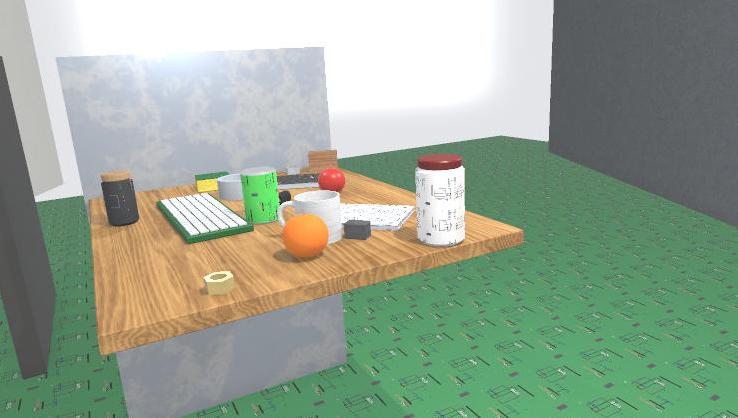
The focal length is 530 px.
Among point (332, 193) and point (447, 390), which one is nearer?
point (332, 193)

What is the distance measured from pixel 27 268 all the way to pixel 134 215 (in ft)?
3.761

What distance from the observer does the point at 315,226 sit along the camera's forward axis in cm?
86.4

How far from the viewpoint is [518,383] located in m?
1.751

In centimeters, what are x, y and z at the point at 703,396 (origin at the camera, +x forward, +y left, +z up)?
(163.6, -103.3, -57.9)

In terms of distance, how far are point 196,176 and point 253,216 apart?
1.418ft

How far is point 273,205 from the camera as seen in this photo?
1.099 m

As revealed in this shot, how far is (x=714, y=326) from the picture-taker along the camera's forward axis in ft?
6.685

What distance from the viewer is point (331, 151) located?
160.0 centimetres

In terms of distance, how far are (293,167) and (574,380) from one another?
3.786 ft

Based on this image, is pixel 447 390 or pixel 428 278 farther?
pixel 428 278

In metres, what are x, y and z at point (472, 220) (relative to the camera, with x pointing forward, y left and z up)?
(1.046, -0.205, -0.023)

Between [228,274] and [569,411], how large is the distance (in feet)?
4.150

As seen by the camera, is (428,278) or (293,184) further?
(428,278)

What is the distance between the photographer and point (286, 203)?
3.204ft

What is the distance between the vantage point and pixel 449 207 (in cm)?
88.6

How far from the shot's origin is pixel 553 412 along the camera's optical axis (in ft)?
5.251

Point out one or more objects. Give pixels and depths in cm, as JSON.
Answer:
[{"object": "jar", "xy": [119, 198], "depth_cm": 112.5}, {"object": "nut", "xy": [219, 283], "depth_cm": 75.9}, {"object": "keyboard", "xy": [202, 218], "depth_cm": 110.6}, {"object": "block", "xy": [322, 160], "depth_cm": 159.3}]
